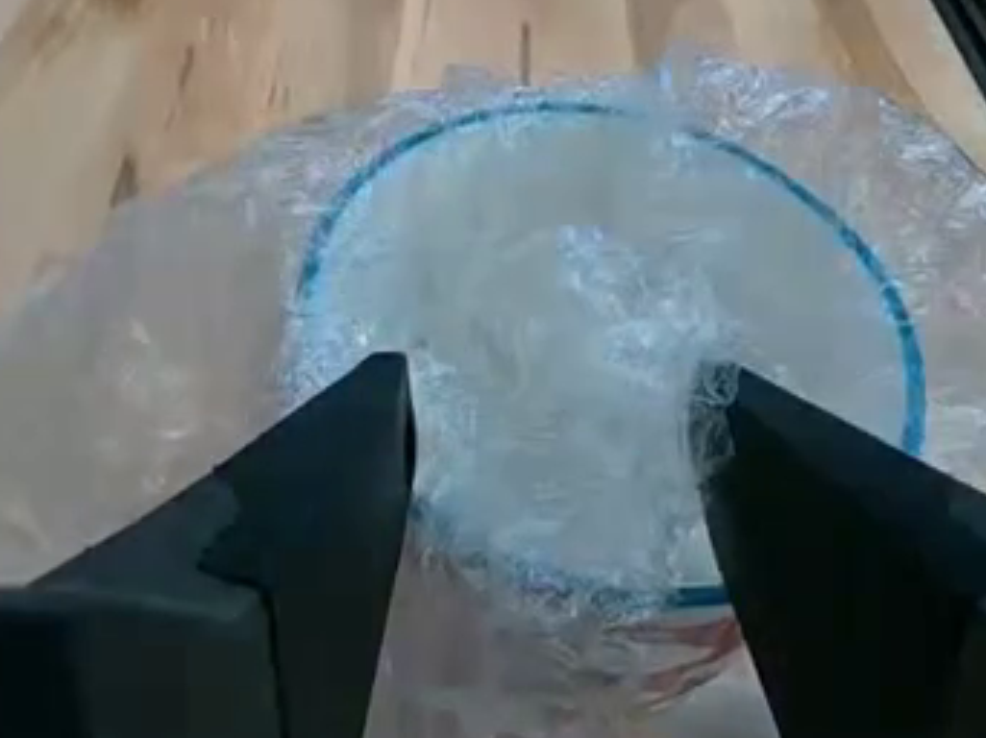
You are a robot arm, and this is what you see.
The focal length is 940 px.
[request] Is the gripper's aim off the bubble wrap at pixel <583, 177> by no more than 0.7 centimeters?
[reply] no
